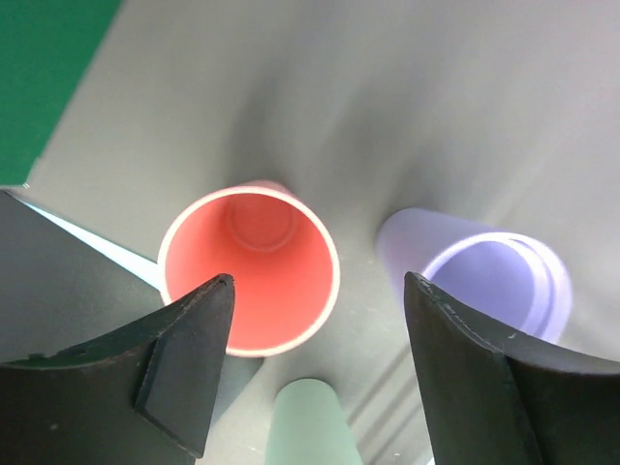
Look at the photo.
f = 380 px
measured depth of the point at (428, 376): 114 mm.
depth of the point at (392, 349): 356 mm.
the point at (506, 150) depth: 317 mm.
the point at (351, 341) distance from the point at (479, 83): 246 mm.
nearer of the point at (351, 341) and the point at (479, 83): The point at (479, 83).
range offset the point at (418, 411) behind the point at (535, 361): 312 mm.
